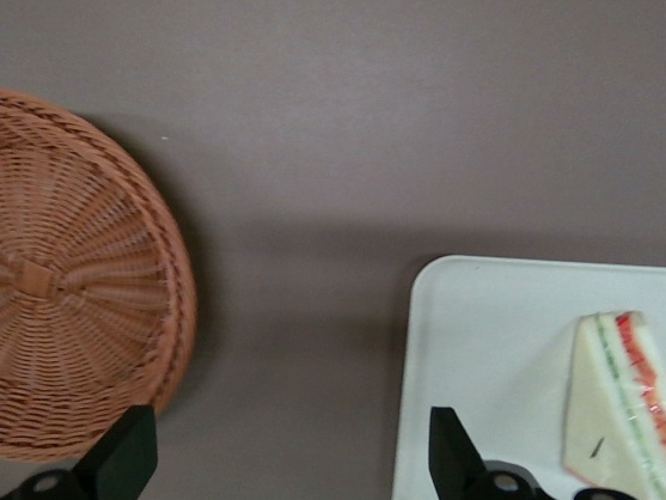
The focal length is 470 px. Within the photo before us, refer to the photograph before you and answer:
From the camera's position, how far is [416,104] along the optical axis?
357 millimetres

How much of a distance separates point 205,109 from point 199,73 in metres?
0.027

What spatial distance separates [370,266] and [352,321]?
0.050 metres

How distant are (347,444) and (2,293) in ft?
1.078

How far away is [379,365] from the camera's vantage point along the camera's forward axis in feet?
1.308

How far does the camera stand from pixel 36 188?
0.375 m

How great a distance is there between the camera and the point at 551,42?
0.344 meters

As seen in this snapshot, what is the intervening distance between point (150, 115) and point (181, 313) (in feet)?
0.526

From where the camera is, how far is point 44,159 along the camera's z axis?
14.49 inches

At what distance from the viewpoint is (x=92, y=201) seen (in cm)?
37.3

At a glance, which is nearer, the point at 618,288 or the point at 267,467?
the point at 618,288

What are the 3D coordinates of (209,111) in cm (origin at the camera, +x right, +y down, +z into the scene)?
(-9.7, -10.8, 36.7)

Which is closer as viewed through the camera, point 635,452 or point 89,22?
point 635,452

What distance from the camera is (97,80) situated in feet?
1.204

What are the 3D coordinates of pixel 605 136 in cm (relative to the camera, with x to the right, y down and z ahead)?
(20.7, -8.6, 35.3)

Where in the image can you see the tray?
(471,365)

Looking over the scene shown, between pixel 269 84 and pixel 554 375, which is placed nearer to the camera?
pixel 269 84

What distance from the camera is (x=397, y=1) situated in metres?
0.345
